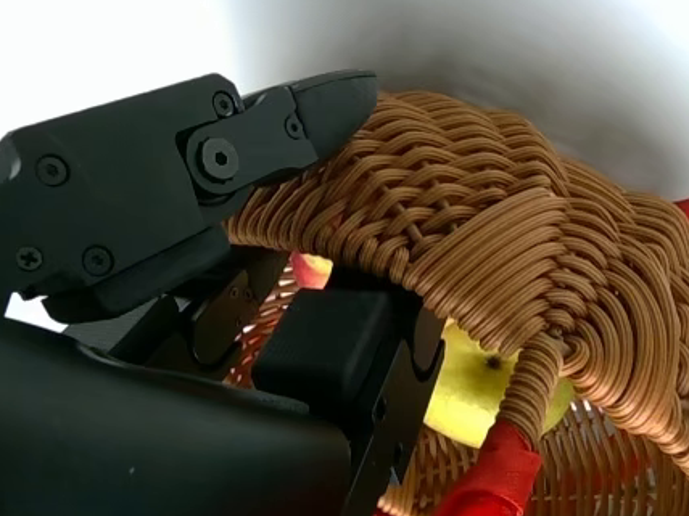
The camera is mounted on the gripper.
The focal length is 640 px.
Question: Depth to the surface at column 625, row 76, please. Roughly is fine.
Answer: approximately 19 cm

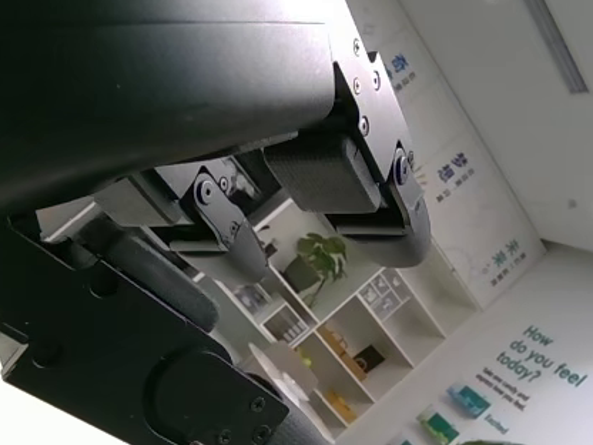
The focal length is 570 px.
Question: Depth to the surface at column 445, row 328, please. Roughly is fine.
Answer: approximately 436 cm

